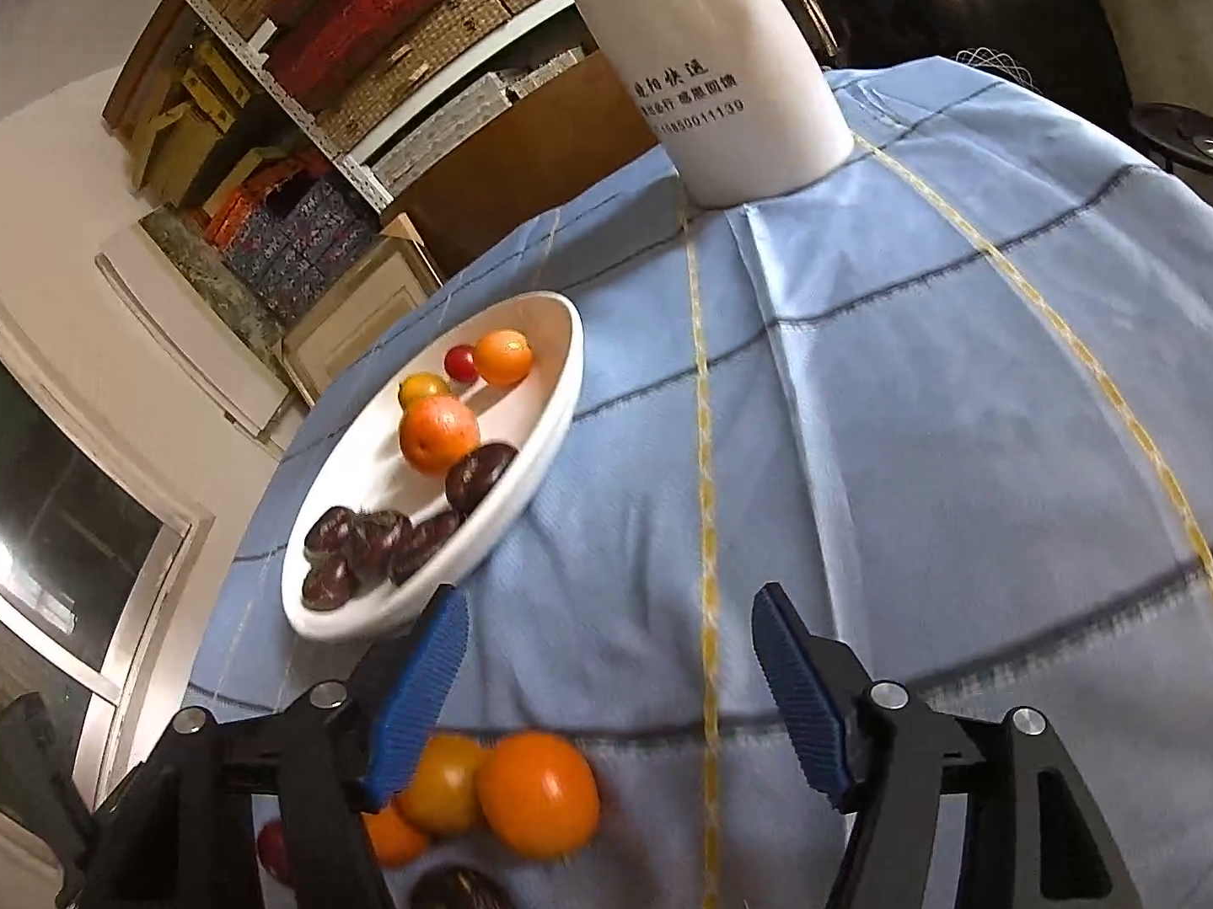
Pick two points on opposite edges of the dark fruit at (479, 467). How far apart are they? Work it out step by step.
Real size ≈ 3.9 cm
Opposite edges: (450, 503), (501, 441)
Size in pixels = √((501 - 450)² + (503 - 441)²) = 80 px
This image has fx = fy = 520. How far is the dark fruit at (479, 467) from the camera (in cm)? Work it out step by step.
Distance = focal length · real size / size in pixels = 520 · 3.9 / 80 = 25.4 cm
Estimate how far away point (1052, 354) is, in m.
0.133
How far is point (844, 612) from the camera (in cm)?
13.5
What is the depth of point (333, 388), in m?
0.688
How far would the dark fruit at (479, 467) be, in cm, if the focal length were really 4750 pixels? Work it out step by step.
Distance = focal length · real size / size in pixels = 4750 · 3.9 / 80 = 231.6 cm
